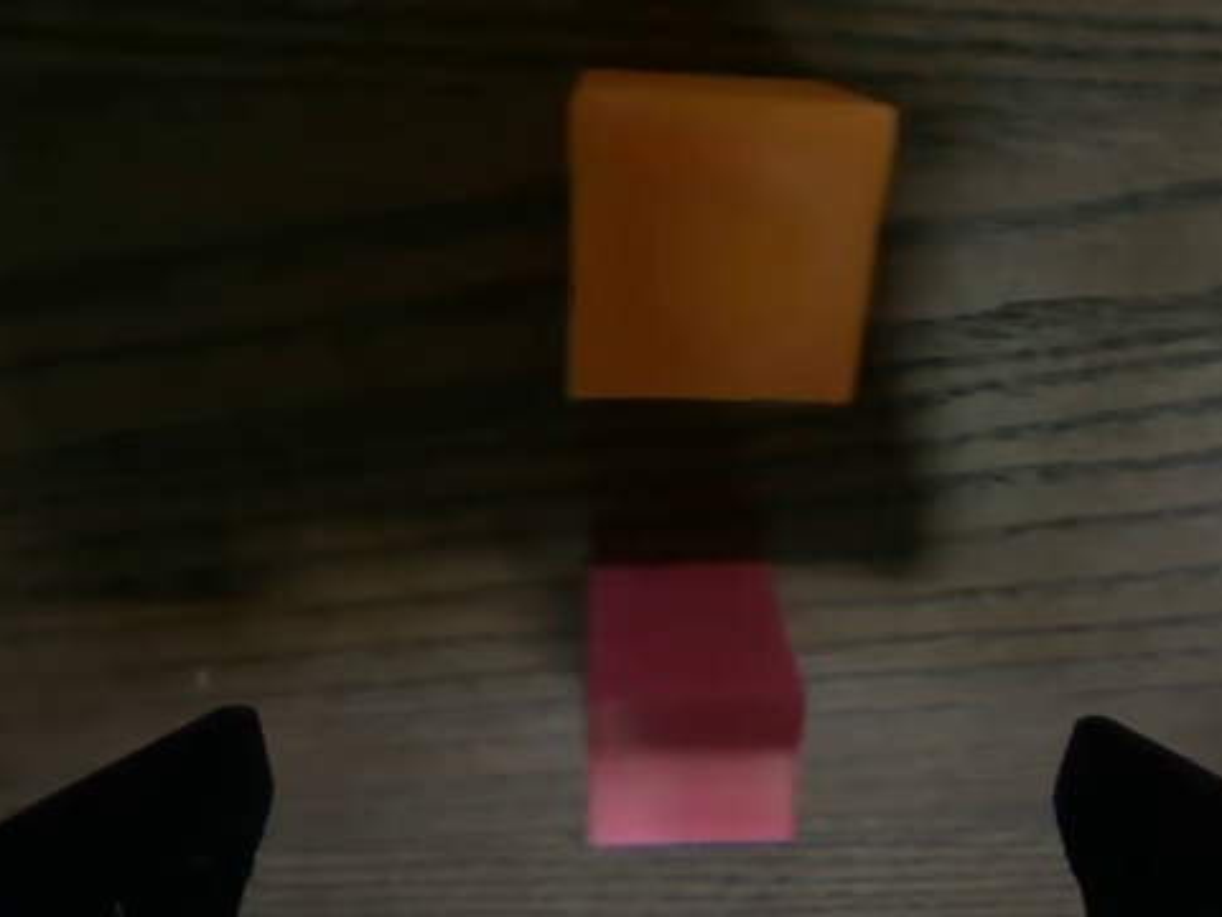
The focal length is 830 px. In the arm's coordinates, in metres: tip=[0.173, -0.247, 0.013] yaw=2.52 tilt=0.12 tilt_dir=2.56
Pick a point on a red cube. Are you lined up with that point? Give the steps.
Red cube: pixel (693, 734)
Spot straight below the gripper: (653, 766)
Error right in the image ≈ 0.005 m
Error up in the image ≈ 0.006 m
Image right, in the arm's axes = (cos(yaw), sin(yaw)) = (cos(2.52), sin(2.52)) = (-0.813, 0.582)
Image up, in the arm's axes = (-sin(yaw), cos(yaw)) = (-0.582, -0.813)
Move = error right × image right + error up × image up = 0.005 × (-0.813, 0.582) + 0.006 × (-0.582, -0.813) = (-0.008, -0.002) m
Goal = tip + move = (0.173, -0.247) + (-0.008, -0.002) = (0.165, -0.249) m
Length of the move = √((-0.008)² + (-0.002)²) = 0.008 m
Lined up (within 0.02 m)? 0.008 < 0.02, so yes
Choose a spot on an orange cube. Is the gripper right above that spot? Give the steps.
Orange cube: pixel (726, 235)
Spot straight below the gripper: (653, 766)
Error right in the image ≈ 0.007 m
Error up in the image ≈ 0.061 m
Image right, in the arm's axes = (cos(yaw), sin(yaw)) = (cos(2.52), sin(2.52)) = (-0.813, 0.582)
Image up, in the arm's axes = (-sin(yaw), cos(yaw)) = (-0.582, -0.813)
Move = error right × image right + error up × image up = 0.007 × (-0.813, 0.582) + 0.061 × (-0.582, -0.813) = (-0.041, -0.046) m
Goal = tip + move = (0.173, -0.247) + (-0.041, -0.046) = (0.132, -0.293) m
Length of the move = √((-0.041)² + (-0.046)²) = 0.062 m
Lined up (within 0.02 m)? 0.062 ≥ 0.02, so no
